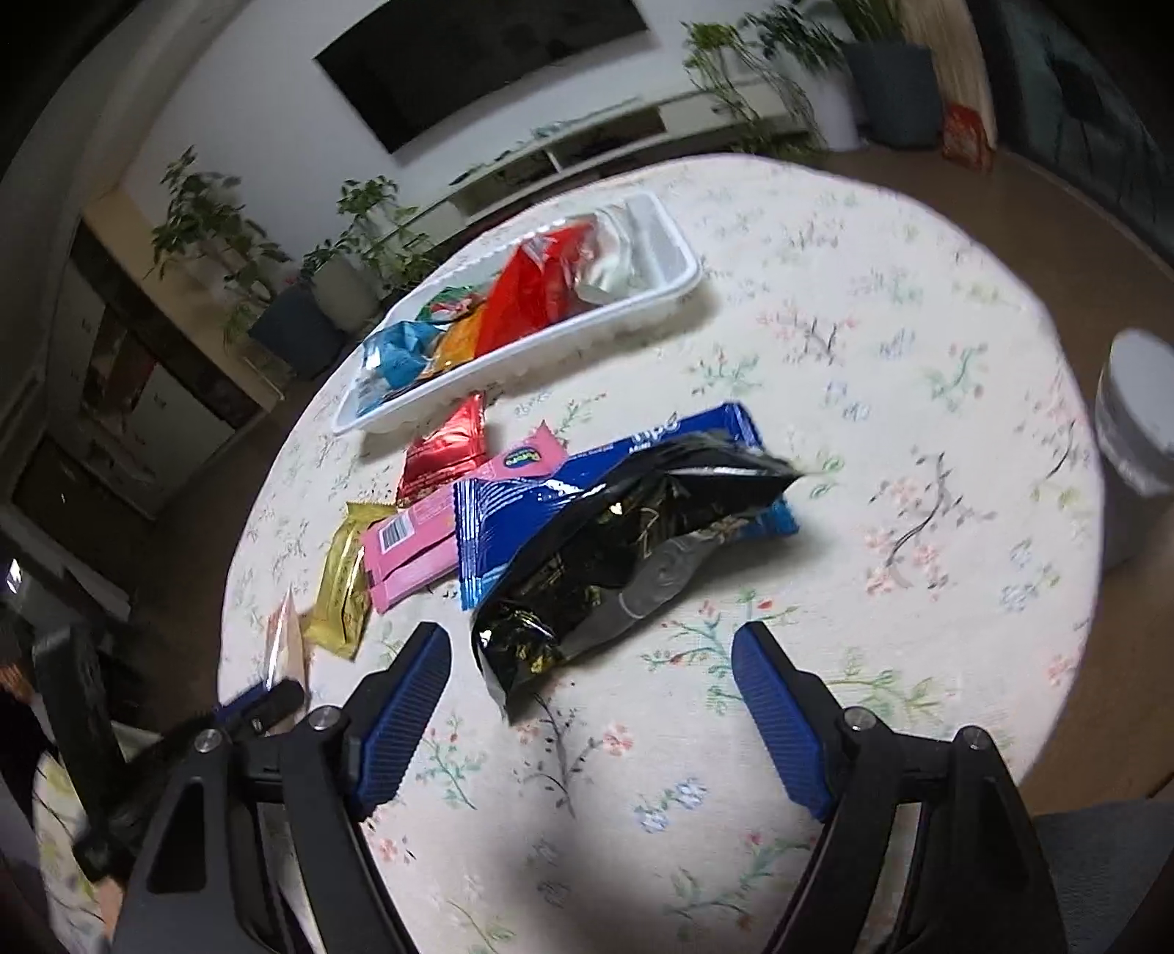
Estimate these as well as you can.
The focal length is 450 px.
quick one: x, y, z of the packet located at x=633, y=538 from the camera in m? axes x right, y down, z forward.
(0.013, 0.009, 0.128)
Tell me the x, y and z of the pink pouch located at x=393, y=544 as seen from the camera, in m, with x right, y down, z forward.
(-0.095, 0.018, 0.205)
